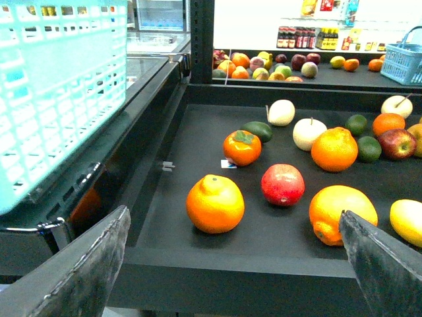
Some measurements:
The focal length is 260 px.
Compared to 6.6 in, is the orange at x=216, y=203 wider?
No

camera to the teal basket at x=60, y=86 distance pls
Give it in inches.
10.8

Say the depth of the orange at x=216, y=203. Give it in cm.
40.1

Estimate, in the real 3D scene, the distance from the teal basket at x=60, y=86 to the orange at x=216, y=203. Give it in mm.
253

